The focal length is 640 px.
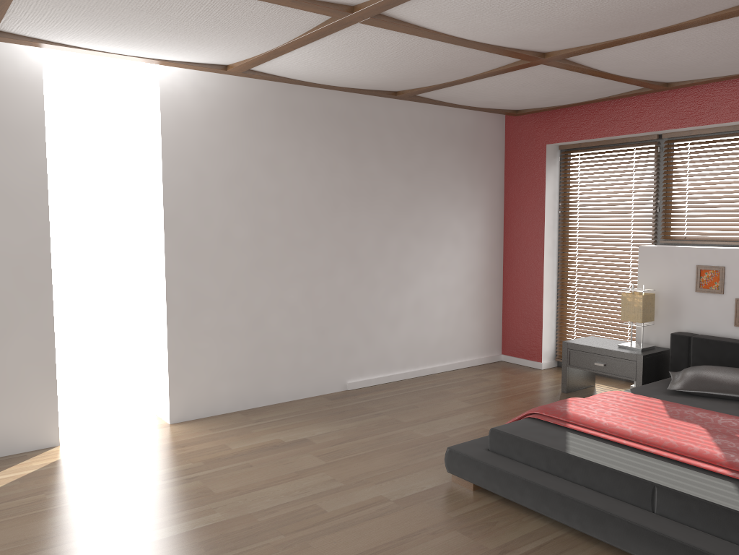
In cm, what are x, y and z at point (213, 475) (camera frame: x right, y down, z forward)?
(-87, 109, 355)

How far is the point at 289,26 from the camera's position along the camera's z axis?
3.19 metres

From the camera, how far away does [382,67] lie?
386cm

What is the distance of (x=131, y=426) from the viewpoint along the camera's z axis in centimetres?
441

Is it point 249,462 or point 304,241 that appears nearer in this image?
point 249,462

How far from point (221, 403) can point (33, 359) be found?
131 centimetres

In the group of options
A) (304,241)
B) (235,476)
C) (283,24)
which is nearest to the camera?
(283,24)

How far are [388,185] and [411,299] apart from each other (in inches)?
40.6

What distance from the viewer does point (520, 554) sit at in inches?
106

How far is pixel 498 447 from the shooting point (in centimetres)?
334

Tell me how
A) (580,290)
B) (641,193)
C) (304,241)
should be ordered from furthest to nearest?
(580,290) > (641,193) > (304,241)

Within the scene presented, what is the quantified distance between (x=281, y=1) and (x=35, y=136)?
76.4 inches

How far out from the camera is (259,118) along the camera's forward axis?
4.70m

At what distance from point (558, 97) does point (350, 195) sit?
1773 mm

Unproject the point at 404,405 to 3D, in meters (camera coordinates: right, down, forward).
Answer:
(0.27, 0.98, 4.88)

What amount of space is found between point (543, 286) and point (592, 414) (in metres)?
2.69

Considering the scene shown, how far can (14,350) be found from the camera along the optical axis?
3.84 meters

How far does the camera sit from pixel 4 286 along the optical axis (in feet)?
12.4

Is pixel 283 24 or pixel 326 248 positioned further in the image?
pixel 326 248

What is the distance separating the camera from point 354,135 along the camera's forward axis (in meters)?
5.21

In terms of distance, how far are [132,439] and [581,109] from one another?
4.45m

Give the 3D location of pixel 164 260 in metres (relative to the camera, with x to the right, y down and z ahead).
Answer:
(-1.39, -0.12, 4.35)

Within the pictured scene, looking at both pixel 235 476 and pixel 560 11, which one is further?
pixel 235 476
